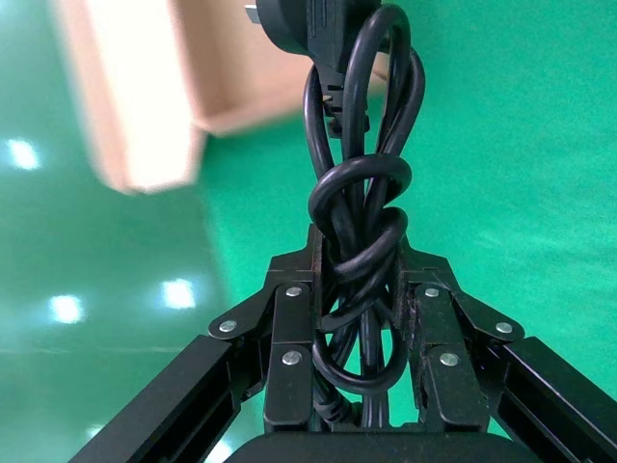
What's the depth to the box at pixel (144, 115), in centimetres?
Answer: 46.4 cm
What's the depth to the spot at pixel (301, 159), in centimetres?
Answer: 40.9 cm
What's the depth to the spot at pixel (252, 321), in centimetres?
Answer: 11.2 cm
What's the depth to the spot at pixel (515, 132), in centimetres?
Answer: 32.6 cm
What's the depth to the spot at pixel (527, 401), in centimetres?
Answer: 9.4 cm
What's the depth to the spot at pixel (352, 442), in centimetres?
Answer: 6.9 cm
